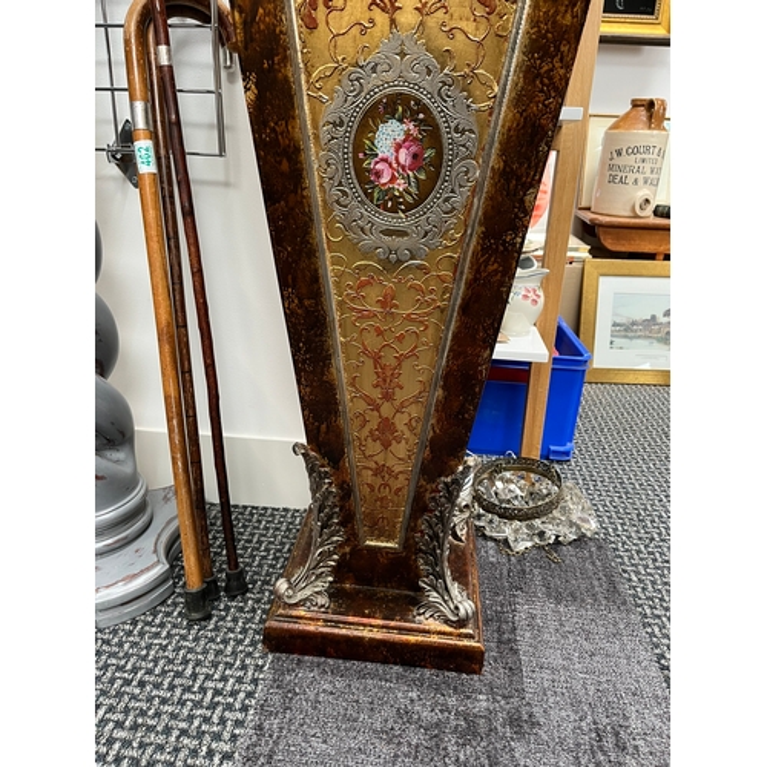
Prompt: The white ceramic jug at (523, 298) — how long is it? Tell me briefly.
Response: 15 centimetres.

Prompt: Estimate the physical length of the wooden walking stick at (178, 310) from the picture. Tell me briefly.
Response: 82 centimetres or so.

Prompt: Does the floral painted medallion at (399, 152) stretch wider than 40 centimetres?
Response: No

Prompt: 60 centimetres of clearance, enough for the blue plastic crate at (514, 398)?
Response: Yes

Prompt: how big is the floral painted medallion at (399, 152) lengthwise
Tell me briefly.
Response: Around 28 centimetres long.

Prompt: the decorative pedestal stand at (123, 496) or the floral painted medallion at (399, 152) nearer to camera
Tell me briefly.
Response: Looks like the floral painted medallion.

